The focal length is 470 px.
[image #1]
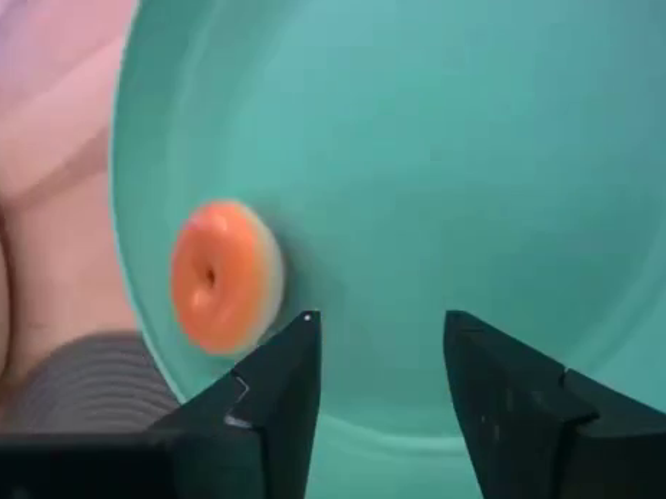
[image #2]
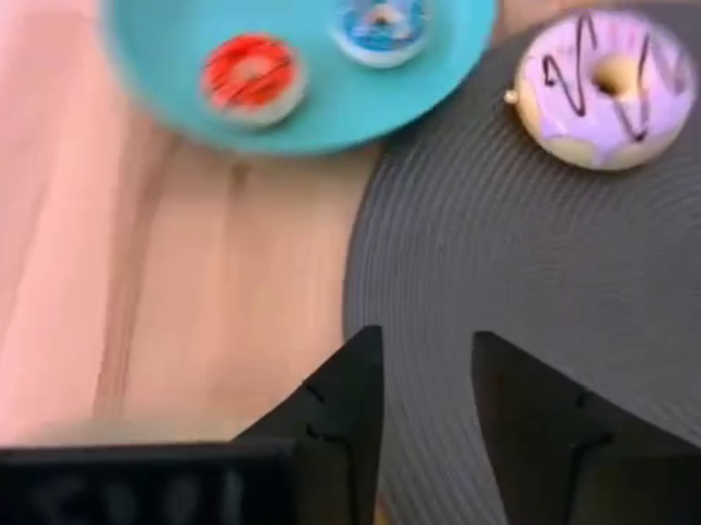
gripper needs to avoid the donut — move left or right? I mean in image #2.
Left.

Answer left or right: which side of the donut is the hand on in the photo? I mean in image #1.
Right.

